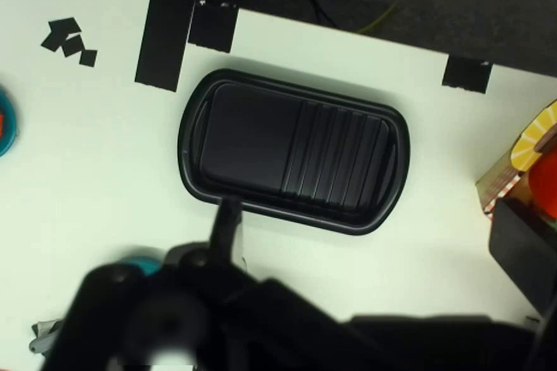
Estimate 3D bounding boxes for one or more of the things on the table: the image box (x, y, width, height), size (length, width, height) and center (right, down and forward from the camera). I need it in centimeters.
black baking tray: [178, 69, 232, 166]; [25.2, 14.8, 2.7]; [1.6, -3.8, 52.6] cm

